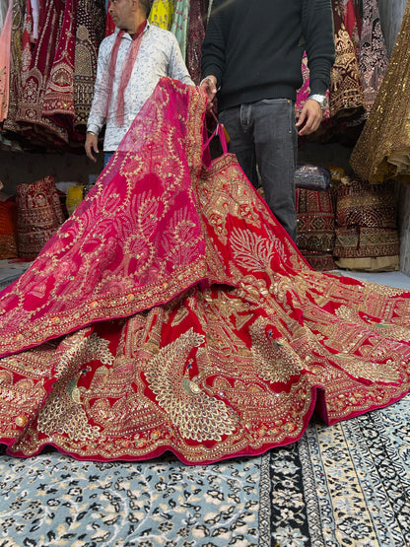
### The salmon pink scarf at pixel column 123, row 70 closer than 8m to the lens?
Yes.

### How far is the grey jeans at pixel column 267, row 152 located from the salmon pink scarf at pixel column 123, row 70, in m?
Approximately 0.94m.

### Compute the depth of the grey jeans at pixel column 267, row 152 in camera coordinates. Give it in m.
The depth is 3.13m.

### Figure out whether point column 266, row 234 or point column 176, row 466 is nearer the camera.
Point column 176, row 466, I think.

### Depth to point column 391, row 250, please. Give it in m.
It's 4.42m away.

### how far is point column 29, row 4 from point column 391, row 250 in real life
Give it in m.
Estimated: 3.12m.

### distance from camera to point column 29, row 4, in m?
4.46m, roughly.

